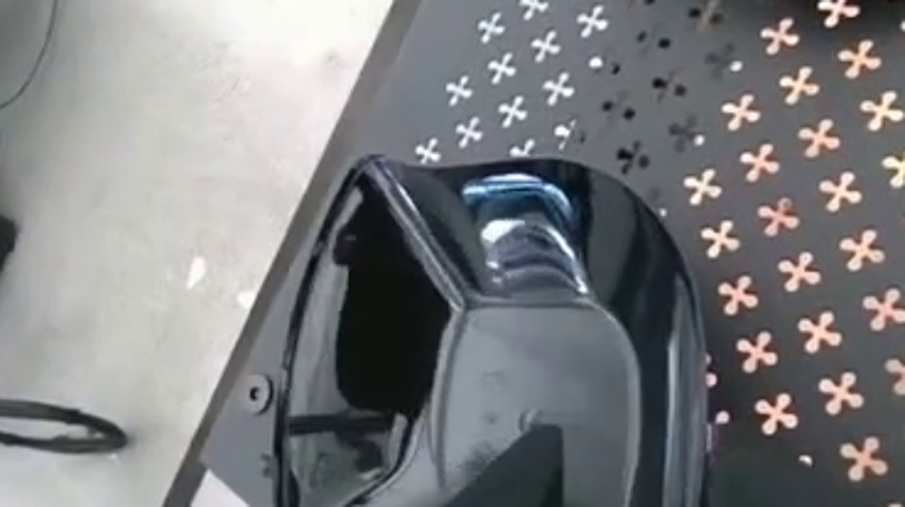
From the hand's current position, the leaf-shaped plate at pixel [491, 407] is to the left.
